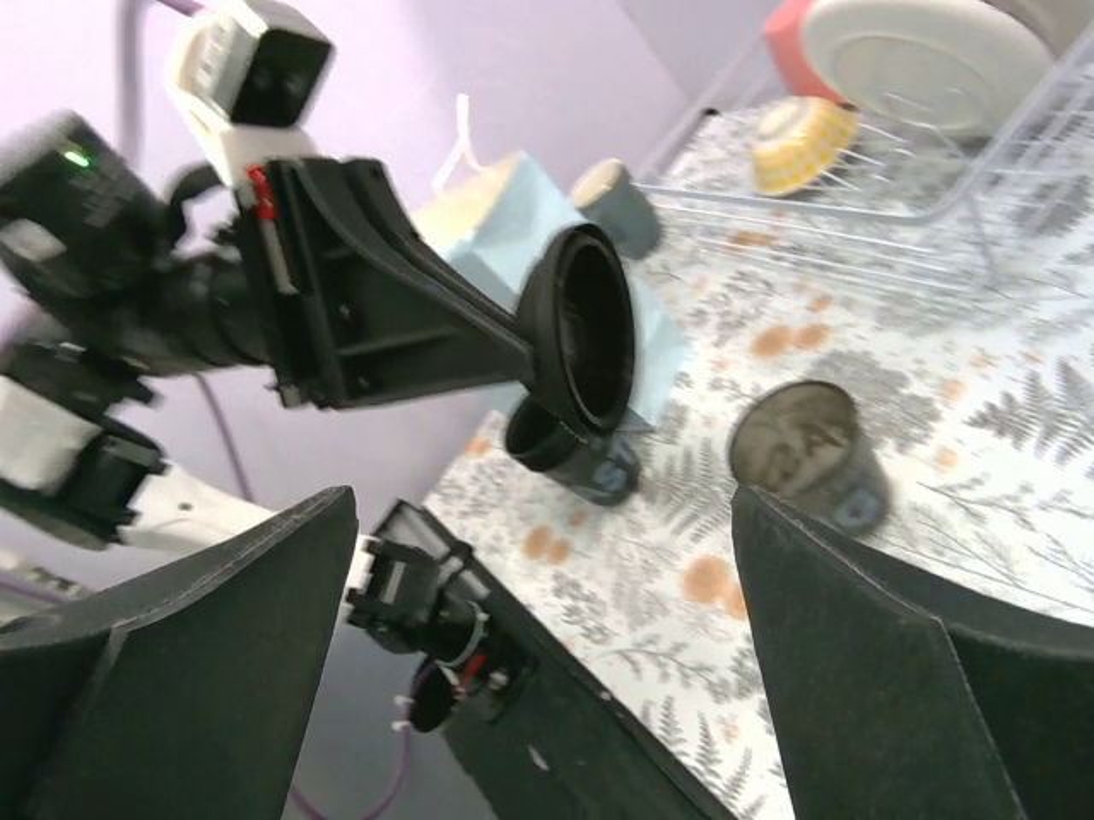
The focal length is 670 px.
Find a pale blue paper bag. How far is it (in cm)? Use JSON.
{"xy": [496, 257], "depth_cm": 54.7}
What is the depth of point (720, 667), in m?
0.474
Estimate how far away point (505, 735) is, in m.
0.573
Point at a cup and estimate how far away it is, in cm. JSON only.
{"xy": [799, 445], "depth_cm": 48.1}
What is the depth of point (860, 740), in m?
0.088
